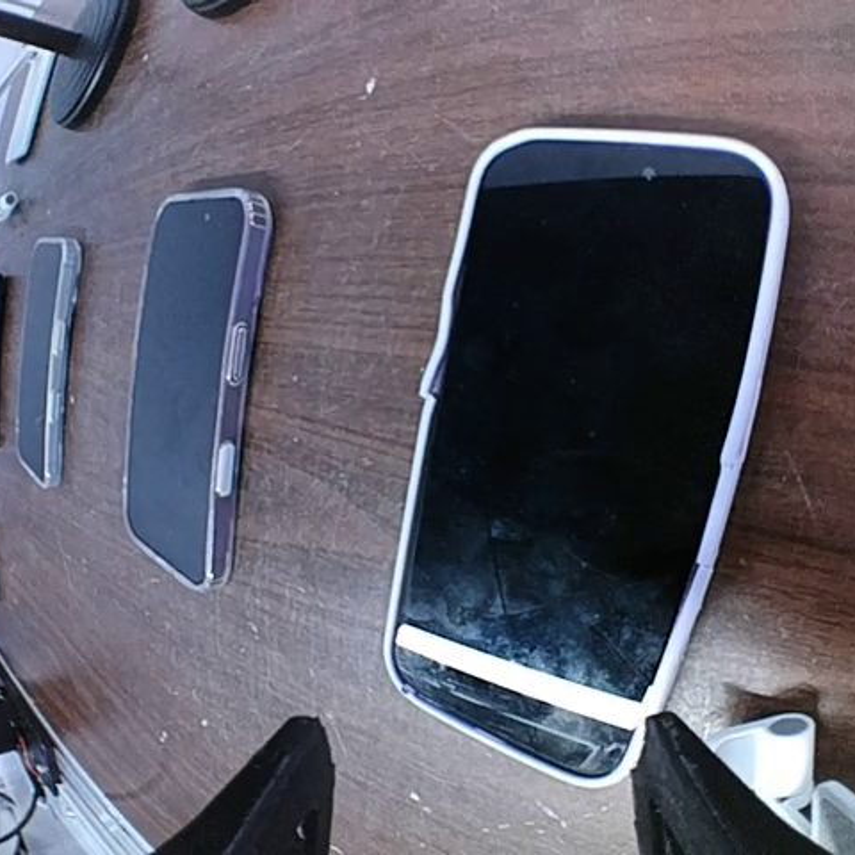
<question>Which vertical image direction gets the gripper lined up with the black phone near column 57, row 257?</question>
<answer>Up.</answer>
<question>From the black phone, which vertical direction in the image leads to the black stand near column 93, row 48? Say up or down.</question>
<answer>Up.</answer>
<question>Are the jaws located right of the black phone in this frame? True or false?</question>
<answer>True.</answer>
<question>which way from the gripper is the black stand near column 93, row 48 in the image, left or right?</question>
<answer>Left.</answer>
<question>Advancing 10cm: do the gripper fingertips pass the black phone? True or false?</question>
<answer>False.</answer>
